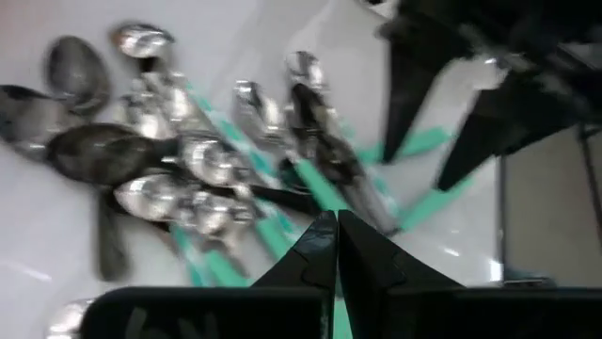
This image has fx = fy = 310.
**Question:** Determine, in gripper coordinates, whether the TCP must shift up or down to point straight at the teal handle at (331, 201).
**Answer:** down

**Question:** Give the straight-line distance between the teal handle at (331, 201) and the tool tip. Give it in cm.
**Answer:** 12.4

